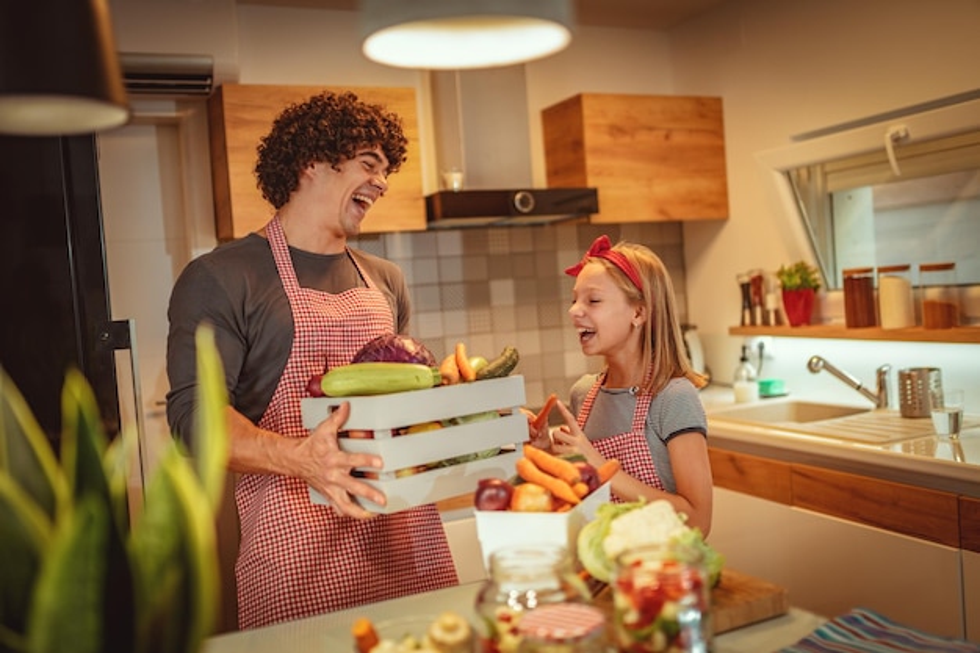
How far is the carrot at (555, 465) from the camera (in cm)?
127.9
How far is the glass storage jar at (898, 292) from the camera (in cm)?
299.2
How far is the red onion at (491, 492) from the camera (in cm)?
120.2
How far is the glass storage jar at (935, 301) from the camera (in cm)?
289.6
